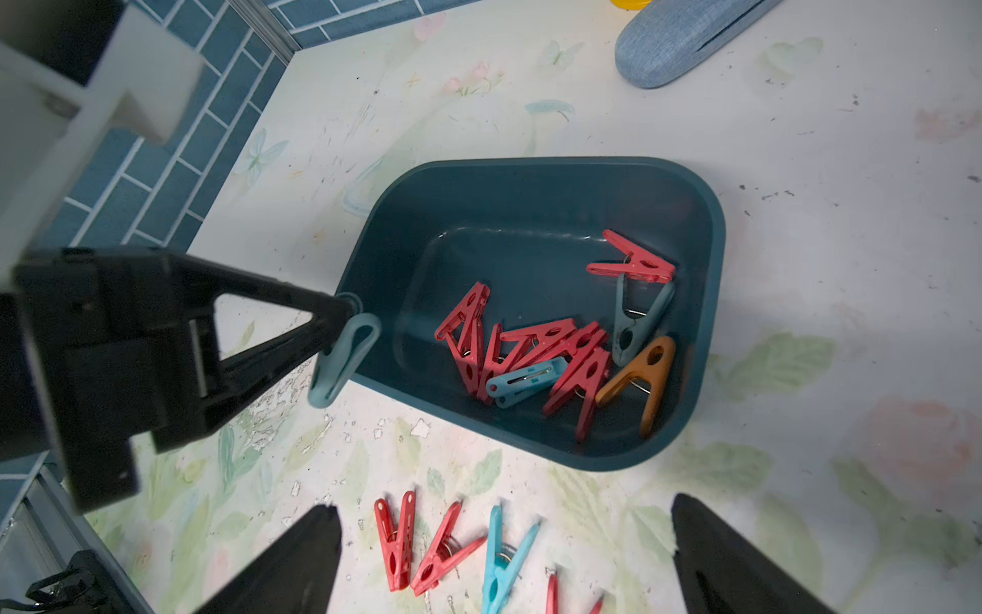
Suppose the red clip near 646,267 stays put and the red clothespin near 438,564 is blown away from it. Would the red clothespin near 438,564 drift to the right in the photo?
no

Looking at this photo, which side of the orange clothespin near 649,367 holds the red clothespin near 438,564, left or right?
left

